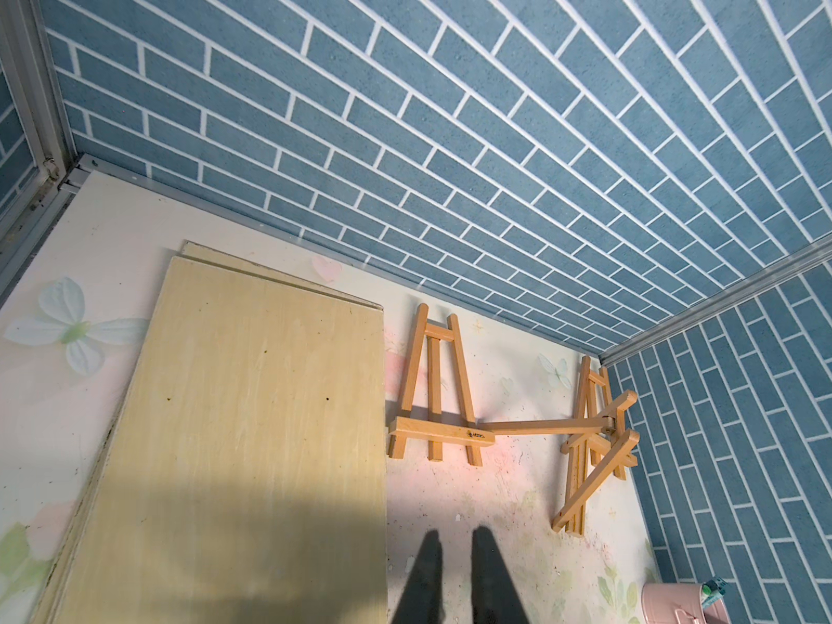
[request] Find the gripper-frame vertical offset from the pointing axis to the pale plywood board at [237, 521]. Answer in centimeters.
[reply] down 26.2 centimeters
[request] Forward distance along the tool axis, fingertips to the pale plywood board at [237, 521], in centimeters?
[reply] 19.8 centimeters
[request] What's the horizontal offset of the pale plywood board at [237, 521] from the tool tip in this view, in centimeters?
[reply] left 24.5 centimeters
